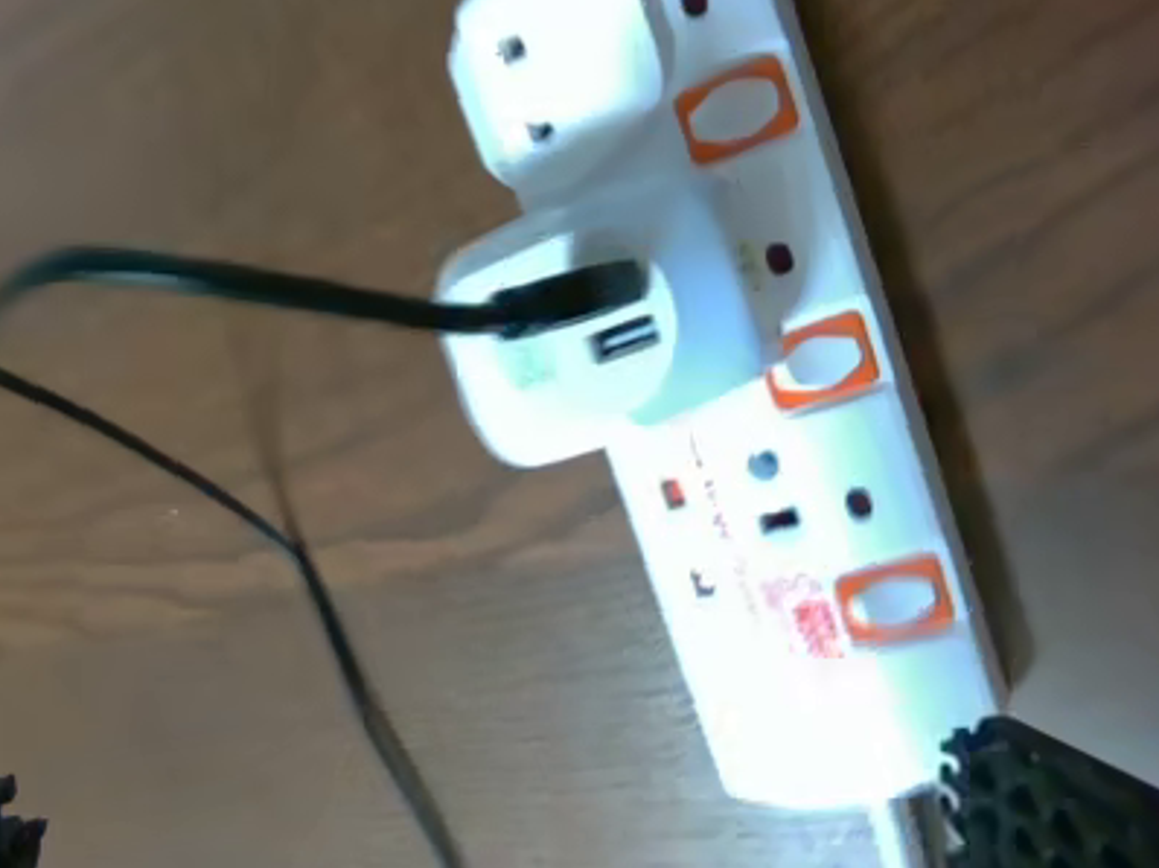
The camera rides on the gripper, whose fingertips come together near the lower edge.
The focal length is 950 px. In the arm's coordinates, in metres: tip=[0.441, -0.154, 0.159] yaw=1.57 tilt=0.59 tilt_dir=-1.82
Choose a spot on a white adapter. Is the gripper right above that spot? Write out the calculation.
White adapter: pixel (543, 339)
Going straight down, the gripper lands at: (794, 488)
Offset right in the image ≈ -0.046 m
Offset up in the image ≈ 0.032 m
Image right, in the arm's axes = (cos(yaw), sin(yaw)) = (cos(1.57), sin(1.57)) = (0.001, 1.000)
Image up, in the arm's axes = (-sin(yaw), cos(yaw)) = (-1.000, 0.001)
Move = offset right × image right + offset up × image up = -0.046 × (0.001, 1.000) + 0.032 × (-1.000, 0.001) = (-0.032, -0.046) m
New position = tip + move = (0.441, -0.154) + (-0.032, -0.046) = (0.409, -0.200) m
Distance to move = √((-0.032)² + (-0.046)²) = 0.056 m
Lined up (within 0.02 m)? 0.056 ≥ 0.02, so no
